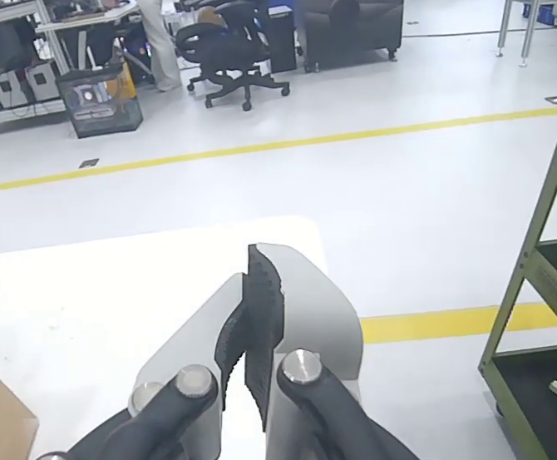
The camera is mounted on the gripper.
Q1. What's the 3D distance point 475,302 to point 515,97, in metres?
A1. approx. 1.82 metres

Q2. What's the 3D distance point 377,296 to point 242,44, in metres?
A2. approx. 2.31 metres

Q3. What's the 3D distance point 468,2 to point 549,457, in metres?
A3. approx. 5.08 metres

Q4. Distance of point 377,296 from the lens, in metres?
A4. approx. 1.29 metres

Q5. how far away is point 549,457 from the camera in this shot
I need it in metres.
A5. approx. 0.73 metres

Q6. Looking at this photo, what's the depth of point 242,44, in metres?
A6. approx. 2.93 metres

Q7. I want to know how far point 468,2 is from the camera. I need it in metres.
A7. approx. 4.61 metres

